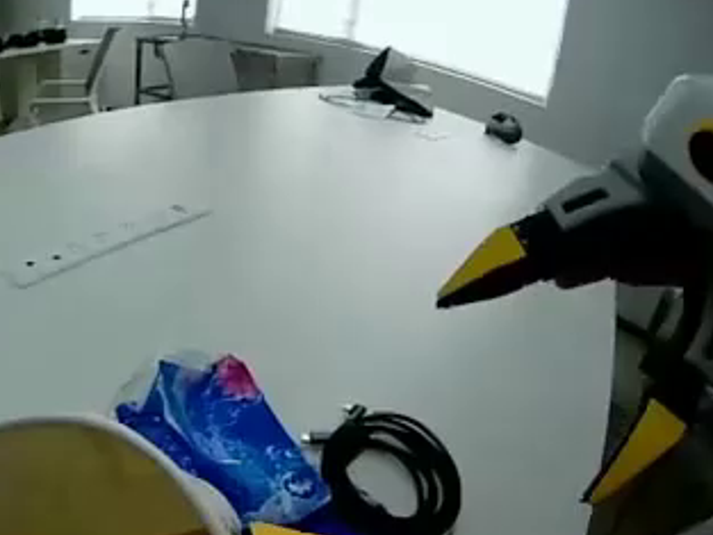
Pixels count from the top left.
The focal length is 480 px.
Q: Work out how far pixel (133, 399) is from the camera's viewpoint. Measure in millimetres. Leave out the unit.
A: 288
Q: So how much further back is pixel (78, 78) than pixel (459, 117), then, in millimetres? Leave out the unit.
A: 912
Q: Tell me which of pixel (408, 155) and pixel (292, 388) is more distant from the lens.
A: pixel (408, 155)
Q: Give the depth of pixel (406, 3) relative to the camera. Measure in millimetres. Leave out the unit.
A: 2417
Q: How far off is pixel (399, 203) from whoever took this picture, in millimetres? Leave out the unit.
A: 829
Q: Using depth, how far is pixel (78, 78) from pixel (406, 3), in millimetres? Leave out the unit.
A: 2299
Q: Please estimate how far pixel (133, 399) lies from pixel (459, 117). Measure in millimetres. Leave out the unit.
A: 1896
